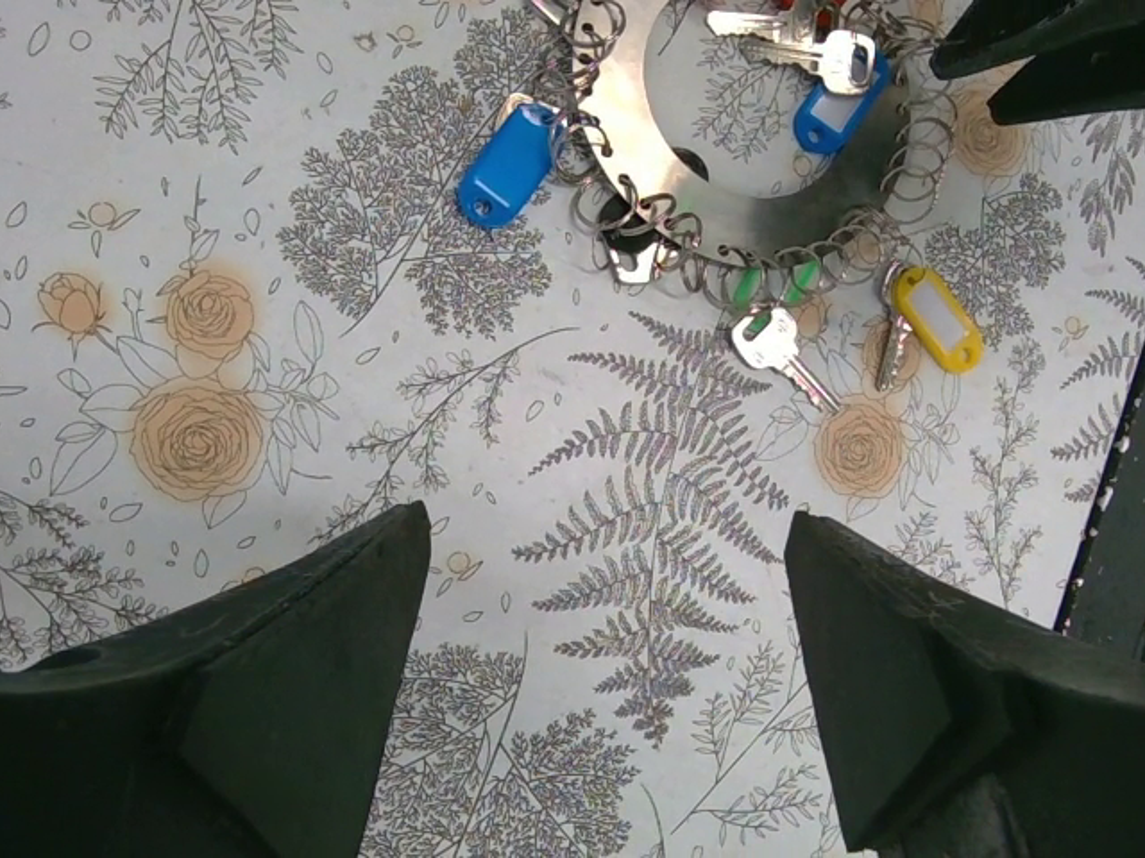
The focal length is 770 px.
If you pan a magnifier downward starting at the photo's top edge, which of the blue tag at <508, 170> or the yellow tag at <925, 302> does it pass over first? The blue tag
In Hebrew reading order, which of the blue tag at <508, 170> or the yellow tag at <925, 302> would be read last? The blue tag
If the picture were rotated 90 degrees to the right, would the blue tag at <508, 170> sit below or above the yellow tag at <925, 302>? Above
